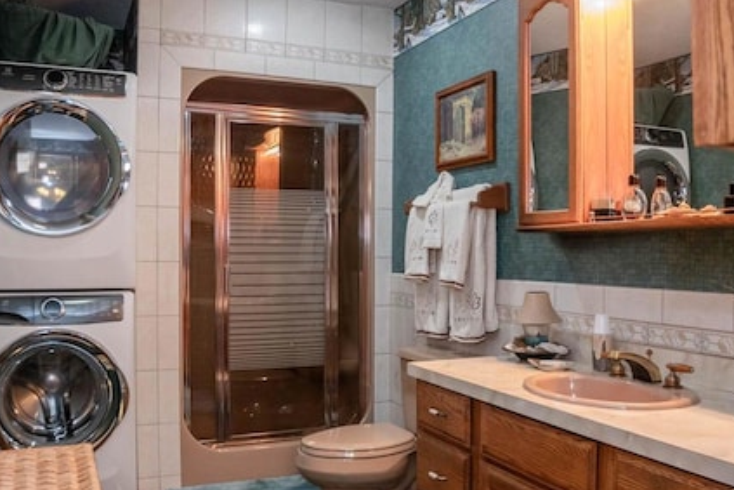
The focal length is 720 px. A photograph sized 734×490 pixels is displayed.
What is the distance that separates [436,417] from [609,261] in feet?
2.65

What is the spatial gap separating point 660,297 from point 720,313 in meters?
0.23

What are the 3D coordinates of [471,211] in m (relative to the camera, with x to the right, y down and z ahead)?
(0.43, -0.14, 2.97)

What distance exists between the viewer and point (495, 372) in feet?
8.06

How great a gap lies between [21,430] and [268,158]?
1748 mm

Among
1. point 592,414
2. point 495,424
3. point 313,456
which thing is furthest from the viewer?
point 313,456

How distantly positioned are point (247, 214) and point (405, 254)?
2.96 feet

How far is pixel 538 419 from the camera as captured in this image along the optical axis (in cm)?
195

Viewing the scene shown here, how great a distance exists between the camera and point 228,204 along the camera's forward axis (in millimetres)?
3789

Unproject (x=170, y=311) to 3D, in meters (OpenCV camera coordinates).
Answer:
(-0.96, 0.33, 3.56)

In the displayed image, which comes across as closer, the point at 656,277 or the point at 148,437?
the point at 656,277

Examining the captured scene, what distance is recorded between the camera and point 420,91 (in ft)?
12.2

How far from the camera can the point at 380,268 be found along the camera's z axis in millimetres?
3978

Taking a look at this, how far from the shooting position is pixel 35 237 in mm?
3162

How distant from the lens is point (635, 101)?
2.33 m

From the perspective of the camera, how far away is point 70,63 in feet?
11.6

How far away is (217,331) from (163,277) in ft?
1.39

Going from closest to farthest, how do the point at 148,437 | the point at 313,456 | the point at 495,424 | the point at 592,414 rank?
1. the point at 592,414
2. the point at 495,424
3. the point at 313,456
4. the point at 148,437

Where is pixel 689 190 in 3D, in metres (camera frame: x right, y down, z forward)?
(0.97, -0.16, 2.15)

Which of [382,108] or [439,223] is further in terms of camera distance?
[382,108]

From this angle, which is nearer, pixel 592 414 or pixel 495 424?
pixel 592 414

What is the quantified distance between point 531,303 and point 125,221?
6.05ft

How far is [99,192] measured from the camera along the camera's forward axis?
3304 mm
